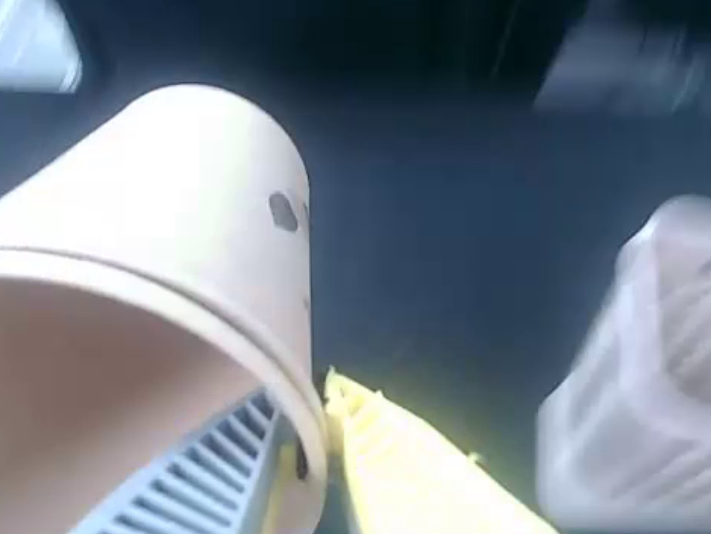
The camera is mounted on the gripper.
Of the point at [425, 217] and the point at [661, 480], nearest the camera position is the point at [661, 480].
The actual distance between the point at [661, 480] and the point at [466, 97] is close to 12.5 inches.
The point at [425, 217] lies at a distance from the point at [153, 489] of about 15.2 inches.
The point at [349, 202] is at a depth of 18.9 inches.
